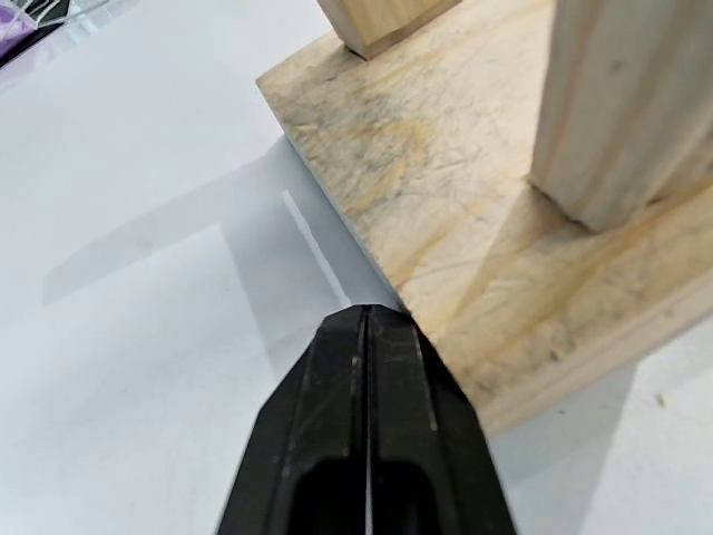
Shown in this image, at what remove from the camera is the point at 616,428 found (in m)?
0.08

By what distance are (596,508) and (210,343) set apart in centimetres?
11.7

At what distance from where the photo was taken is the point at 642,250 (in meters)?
0.07

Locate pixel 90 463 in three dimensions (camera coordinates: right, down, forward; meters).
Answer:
(-0.087, 0.055, 0.107)

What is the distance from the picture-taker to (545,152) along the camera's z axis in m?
0.07

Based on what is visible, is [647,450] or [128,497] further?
[128,497]

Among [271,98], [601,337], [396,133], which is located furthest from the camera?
[271,98]

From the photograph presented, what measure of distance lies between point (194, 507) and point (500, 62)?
0.509 ft

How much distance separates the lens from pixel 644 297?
6.2cm

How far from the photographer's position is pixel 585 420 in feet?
0.26

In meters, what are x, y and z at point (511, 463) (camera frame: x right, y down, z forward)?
(0.035, 0.041, 0.080)

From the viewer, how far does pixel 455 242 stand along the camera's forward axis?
0.08 metres

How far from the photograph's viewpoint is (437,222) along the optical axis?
0.266 ft

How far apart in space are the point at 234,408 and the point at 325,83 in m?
0.12

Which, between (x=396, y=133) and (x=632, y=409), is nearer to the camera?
(x=632, y=409)

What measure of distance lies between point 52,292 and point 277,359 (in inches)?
5.10

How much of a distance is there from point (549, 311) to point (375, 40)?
10.9cm

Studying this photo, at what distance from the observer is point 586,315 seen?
2.39 inches

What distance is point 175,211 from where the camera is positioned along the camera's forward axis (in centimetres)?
15.9

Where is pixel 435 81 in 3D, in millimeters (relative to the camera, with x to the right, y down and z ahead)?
(22, -66, 106)

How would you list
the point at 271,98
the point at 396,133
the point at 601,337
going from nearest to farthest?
the point at 601,337 → the point at 396,133 → the point at 271,98

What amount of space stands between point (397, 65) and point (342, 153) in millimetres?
42

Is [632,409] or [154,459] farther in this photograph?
[154,459]
